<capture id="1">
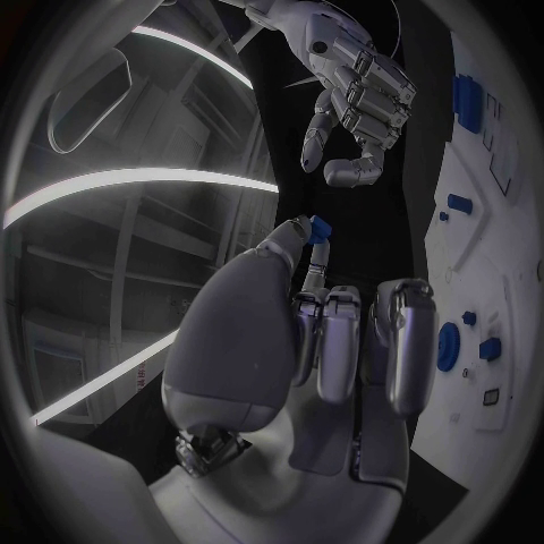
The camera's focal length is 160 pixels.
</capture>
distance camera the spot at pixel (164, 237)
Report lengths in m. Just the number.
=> 2.01
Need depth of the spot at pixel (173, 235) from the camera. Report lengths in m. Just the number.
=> 2.11
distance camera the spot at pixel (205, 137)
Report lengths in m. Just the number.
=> 1.86
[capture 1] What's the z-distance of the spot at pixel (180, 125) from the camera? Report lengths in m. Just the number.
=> 1.61
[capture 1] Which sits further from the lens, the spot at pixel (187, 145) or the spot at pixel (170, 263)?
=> spot at pixel (170, 263)
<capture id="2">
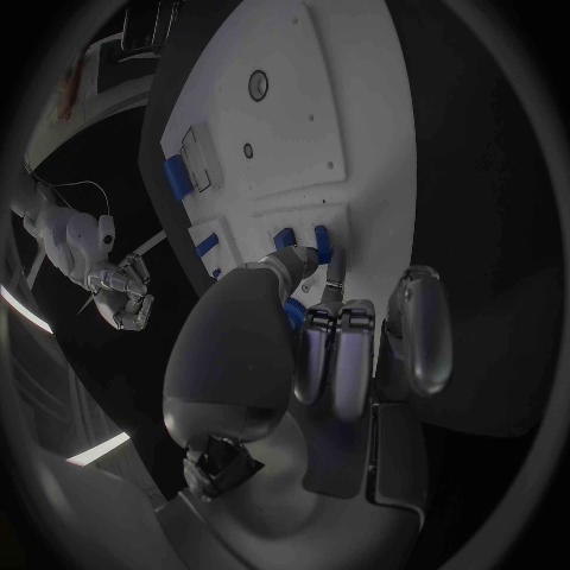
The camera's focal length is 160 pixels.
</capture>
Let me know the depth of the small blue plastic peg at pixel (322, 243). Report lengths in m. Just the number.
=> 0.13
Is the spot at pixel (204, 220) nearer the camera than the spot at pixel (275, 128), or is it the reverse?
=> spot at pixel (275, 128)
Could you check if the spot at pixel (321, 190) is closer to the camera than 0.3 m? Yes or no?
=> yes
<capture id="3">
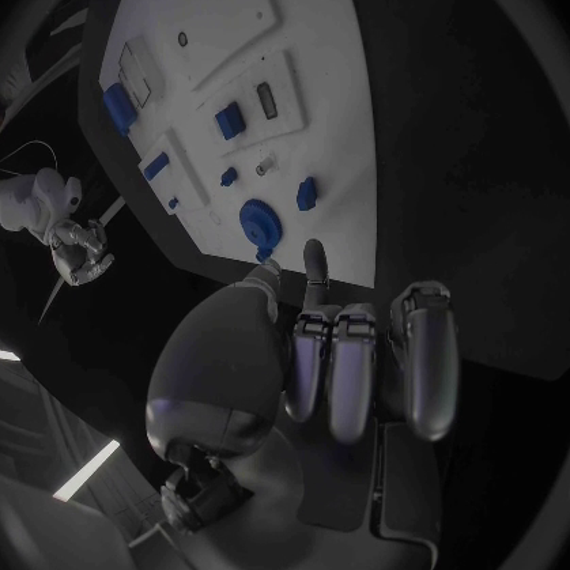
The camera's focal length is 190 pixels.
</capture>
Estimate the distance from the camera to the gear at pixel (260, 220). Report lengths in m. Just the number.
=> 0.22
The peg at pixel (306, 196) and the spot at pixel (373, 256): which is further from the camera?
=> spot at pixel (373, 256)
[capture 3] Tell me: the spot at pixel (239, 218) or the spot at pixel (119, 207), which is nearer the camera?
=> spot at pixel (239, 218)
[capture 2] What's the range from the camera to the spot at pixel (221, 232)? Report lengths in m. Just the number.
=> 0.23
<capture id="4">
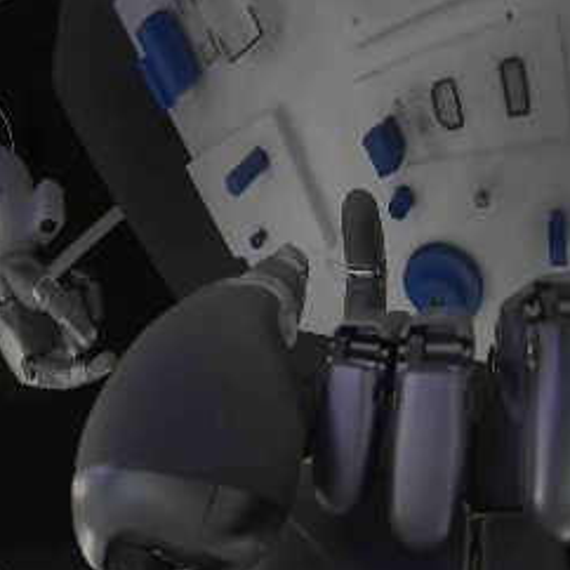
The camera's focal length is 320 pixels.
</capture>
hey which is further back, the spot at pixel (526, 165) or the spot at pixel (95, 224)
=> spot at pixel (95, 224)
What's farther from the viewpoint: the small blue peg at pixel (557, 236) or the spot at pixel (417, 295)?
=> spot at pixel (417, 295)
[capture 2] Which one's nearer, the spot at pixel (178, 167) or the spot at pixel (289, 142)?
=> spot at pixel (289, 142)
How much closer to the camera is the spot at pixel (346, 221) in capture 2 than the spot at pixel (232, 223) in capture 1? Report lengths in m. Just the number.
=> 2.66
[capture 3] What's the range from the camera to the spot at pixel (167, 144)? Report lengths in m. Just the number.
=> 0.19
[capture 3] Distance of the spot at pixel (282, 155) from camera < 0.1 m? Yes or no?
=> no
